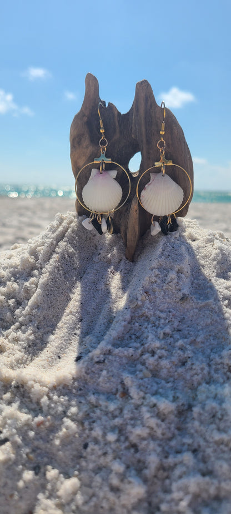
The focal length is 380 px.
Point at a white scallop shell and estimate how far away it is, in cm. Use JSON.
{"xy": [161, 195], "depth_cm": 19.5}
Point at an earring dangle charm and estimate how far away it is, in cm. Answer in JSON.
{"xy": [101, 189], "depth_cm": 19.9}
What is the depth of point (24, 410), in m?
0.14
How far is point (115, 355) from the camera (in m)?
0.15
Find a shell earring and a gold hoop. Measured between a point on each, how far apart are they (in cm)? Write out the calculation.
Shell earring: at (162, 191), depth: about 19.5 cm
Gold hoop: at (160, 167), depth: about 20.2 cm
Offset in the image plane: about 1.4 cm
Depth offset = 20.2 - 19.5 = 0.7 cm
Total distance = sqrt(offset in the image plane^2 + depth offset^2) = sqrt(1.4^2 + 0.7^2) = 1.6 cm
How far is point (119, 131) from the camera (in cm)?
21.1
